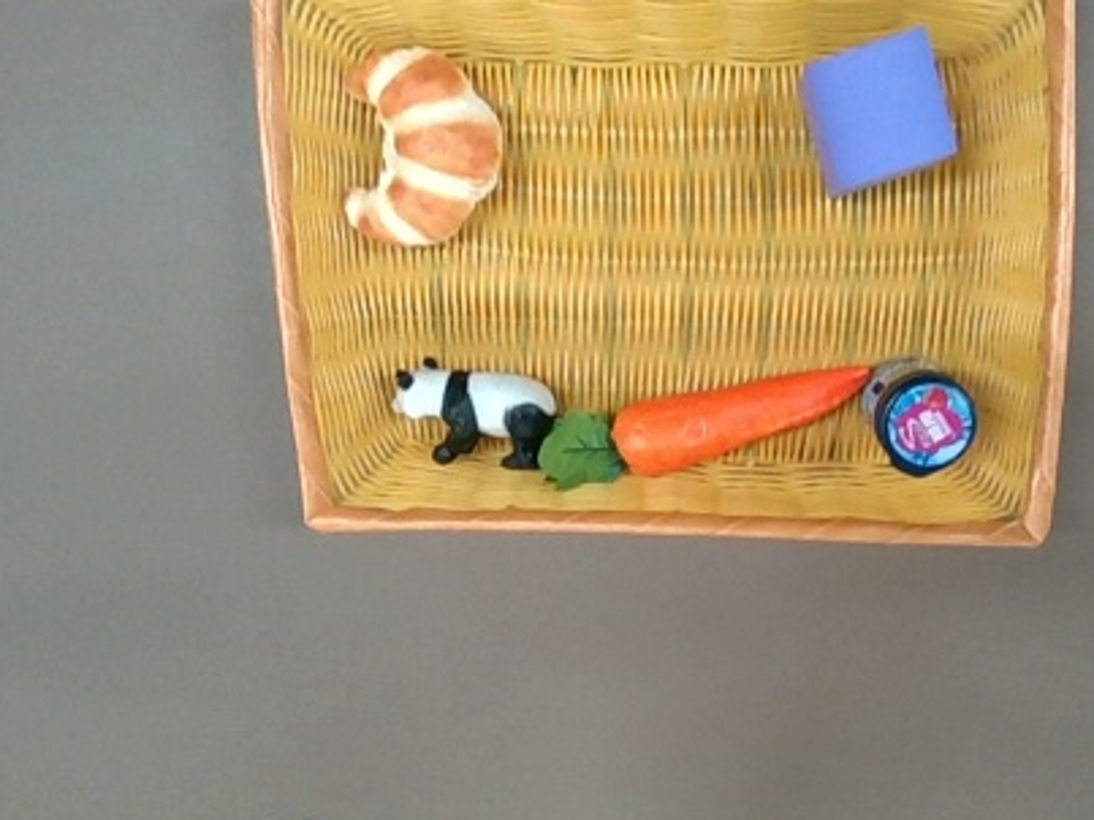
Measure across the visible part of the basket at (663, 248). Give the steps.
Real size: about 39.6 cm
Opposite edges: (275, 251), (1068, 251)
Apparent size = 1068 - 275 = 793 px
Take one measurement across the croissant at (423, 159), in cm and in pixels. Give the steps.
Real size: about 9.7 cm
Opposite edges: (423, 50), (423, 245)
Apparent size = 245 - 50 = 195 px
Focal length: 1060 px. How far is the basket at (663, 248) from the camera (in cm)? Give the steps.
Distance from the camera = focal length * real size / apparent size = 1060 * 39.6 / 793 = 52.9 cm
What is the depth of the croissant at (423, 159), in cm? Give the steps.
Distance from the camera = focal length * real size / apparent size = 1060 * 9.7 / 195 = 52.7 cm
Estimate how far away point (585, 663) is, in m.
0.64
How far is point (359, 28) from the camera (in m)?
0.54
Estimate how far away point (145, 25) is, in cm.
56.9
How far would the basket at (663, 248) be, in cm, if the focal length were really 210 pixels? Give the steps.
Distance from the camera = focal length * real size / apparent size = 210 * 39.6 / 793 = 10.5 cm
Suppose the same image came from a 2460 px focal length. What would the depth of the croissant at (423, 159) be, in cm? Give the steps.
Distance from the camera = focal length * real size / apparent size = 2460 * 9.7 / 195 = 122.4 cm
